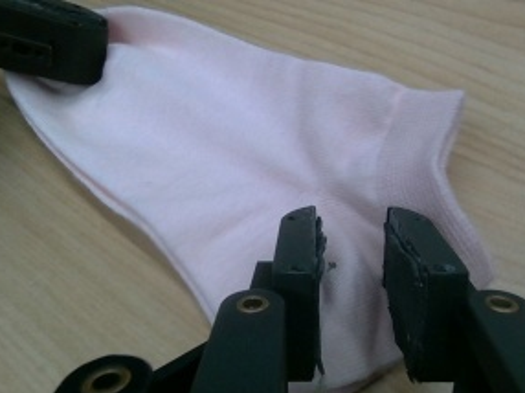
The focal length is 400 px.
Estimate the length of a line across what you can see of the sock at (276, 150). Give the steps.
True size: about 7.9 cm
Edges: (165, 256), (361, 71)
Size in pixels = sqrt((361 - 165)^2 + (256 - 71)^2) = 270 px
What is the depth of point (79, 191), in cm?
14.2
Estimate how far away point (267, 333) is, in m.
0.061
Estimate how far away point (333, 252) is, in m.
0.099
